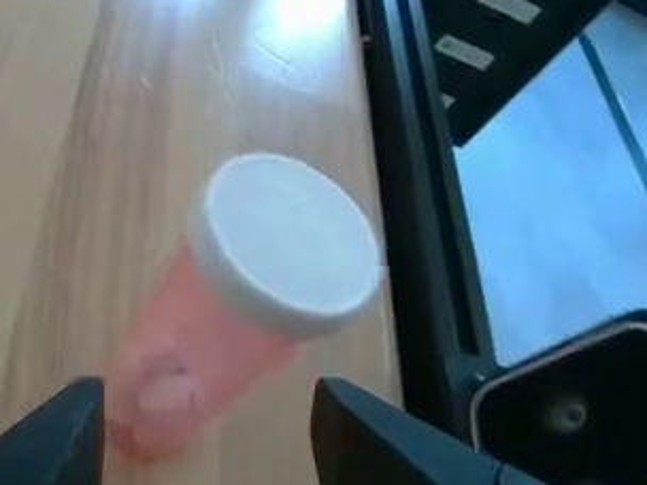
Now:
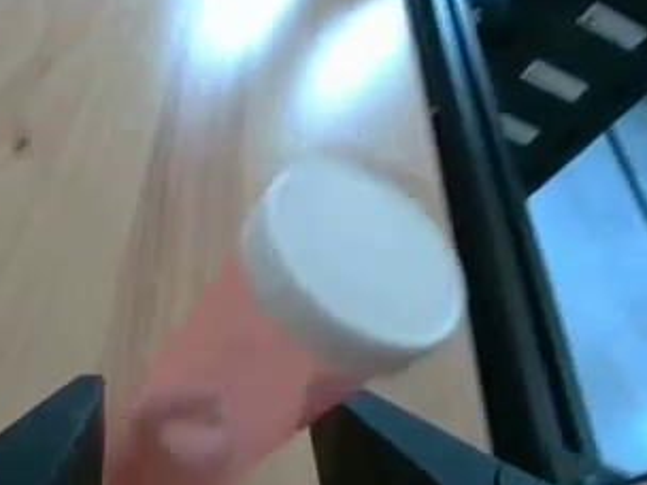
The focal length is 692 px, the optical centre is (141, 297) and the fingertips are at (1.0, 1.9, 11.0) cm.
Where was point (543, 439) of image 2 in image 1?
[442, 347]
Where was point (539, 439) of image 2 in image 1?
[438, 348]
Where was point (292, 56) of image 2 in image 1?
out of view
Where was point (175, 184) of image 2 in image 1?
[101, 119]
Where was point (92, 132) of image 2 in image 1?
[21, 75]
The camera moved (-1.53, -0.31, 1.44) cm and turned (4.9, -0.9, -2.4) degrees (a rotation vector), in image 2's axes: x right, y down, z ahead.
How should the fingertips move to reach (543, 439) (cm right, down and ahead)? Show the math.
In image 1: (442, 347)
Lens distortion: small
With the camera's turn undone = (442, 347) rotated by (-4.9, 0.9, 2.4) degrees = (455, 421)
Parallax in x = 455 - 543 = -88 px
Pixels from centre = 455 - 141 = 314 px
Depth = (focal length · move right - pixels from centre · move ahead) / parallax = (692 · (-1.53) - 314 · 1.44) / (-88) = (-1058.76 - 452.16) / (-88) = -1510.92 / (-88) = 17.2 cm
Right of the camera = (x - centre x) · depth / focal length = (543 - 141) · 17.2 / 692 = 10.0 cm
Down from the camera = (y - centre y) · depth / focal length = (439 - 297) · 17.2 / 692 = 3.5 cm
From the fingertips = (right, down, depth) - fingertips = (10.0, 3.5, 17.2) - (1.0, 1.9, 11.0) = (9.0, 1.6, 6.2) cm
Between the fingers? no
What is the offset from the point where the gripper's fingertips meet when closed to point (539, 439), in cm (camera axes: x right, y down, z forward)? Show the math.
In image 1: (438, 348)
Lens distortion: small
With the camera's turn undone = (438, 348) rotated by (-4.9, 0.9, 2.4) degrees = (451, 421)
Parallax in x = 451 - 539 = -88 px
Pixels from centre = 451 - 141 = 310 px
Depth = (focal length · move right - pixels from centre · move ahead) / parallax = (692 · (-1.53) - 310 · 1.44) / (-88) = (-1058.76 - 446.4) / (-88) = -1505.16 / (-88) = 17.1 cm
Right of the camera = (x - centre x) · depth / focal length = (539 - 141) · 17.1 / 692 = 9.8 cm
Down from the camera = (y - centre y) · depth / focal length = (439 - 297) · 17.1 / 692 = 3.5 cm
From the fingertips = (right, down, depth) - fingertips = (9.8, 3.5, 17.1) - (1.0, 1.9, 11.0) = (8.8, 1.6, 6.1) cm
Between the fingers? no
